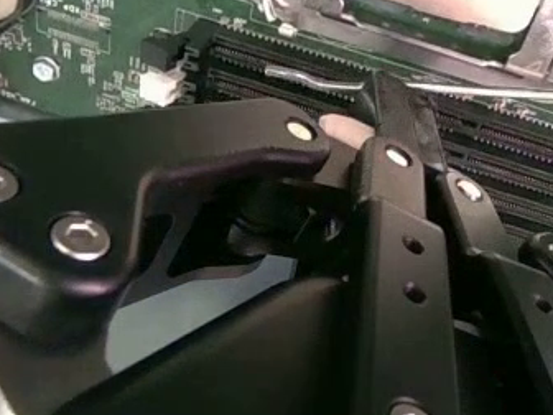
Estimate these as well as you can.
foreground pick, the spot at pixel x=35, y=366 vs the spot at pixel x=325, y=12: The spot at pixel x=35, y=366
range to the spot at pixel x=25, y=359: 7.0cm
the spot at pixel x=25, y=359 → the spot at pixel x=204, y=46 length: 10.8cm
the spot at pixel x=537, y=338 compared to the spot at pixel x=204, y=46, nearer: The spot at pixel x=537, y=338
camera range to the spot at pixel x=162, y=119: 9.6cm
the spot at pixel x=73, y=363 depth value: 7.1cm
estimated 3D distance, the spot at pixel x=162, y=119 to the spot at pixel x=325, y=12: 7.0cm
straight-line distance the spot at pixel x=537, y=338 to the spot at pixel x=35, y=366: 6.0cm
